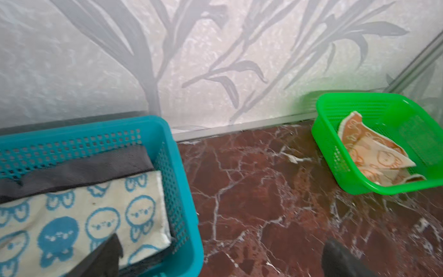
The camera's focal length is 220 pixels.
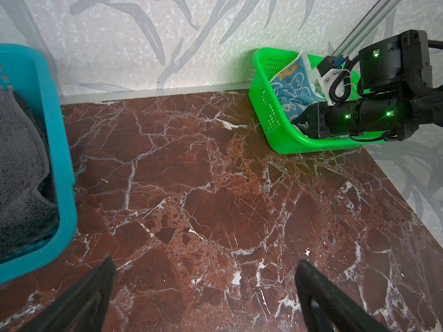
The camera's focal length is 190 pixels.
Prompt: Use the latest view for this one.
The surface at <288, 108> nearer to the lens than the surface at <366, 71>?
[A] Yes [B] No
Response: B

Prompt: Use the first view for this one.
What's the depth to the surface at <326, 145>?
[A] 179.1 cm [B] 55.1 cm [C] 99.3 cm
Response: B

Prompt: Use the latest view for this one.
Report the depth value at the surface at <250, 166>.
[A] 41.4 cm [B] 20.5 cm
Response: A

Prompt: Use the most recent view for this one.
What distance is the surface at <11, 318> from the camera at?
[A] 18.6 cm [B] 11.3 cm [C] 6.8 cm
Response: A

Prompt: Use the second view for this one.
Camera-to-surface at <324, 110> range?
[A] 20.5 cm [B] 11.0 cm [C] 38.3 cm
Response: C

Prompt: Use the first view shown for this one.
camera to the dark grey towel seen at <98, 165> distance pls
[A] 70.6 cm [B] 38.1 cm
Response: B

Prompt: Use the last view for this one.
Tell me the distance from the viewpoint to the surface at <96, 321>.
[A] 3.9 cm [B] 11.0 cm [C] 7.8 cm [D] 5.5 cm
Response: C

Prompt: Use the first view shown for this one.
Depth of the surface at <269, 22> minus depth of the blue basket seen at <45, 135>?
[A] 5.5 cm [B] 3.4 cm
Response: A

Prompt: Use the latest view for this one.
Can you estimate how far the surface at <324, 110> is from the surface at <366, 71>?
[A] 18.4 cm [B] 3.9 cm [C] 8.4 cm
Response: C

